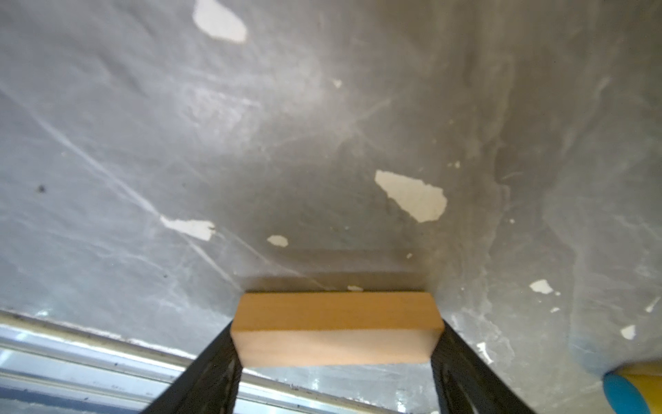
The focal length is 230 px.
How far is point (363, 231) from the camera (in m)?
0.080
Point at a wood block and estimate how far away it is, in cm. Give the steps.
Position in the image: (320, 328)
Edges: (231, 330), (443, 326)
Apparent span = √((443 - 231)² + (330 - 326)²) = 212 px
Actual span ≈ 7.4 cm
Depth = focal length · actual span / apparent span = 230 · 7.4 / 212 = 8.0 cm
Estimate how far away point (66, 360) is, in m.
0.107
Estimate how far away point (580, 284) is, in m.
0.100
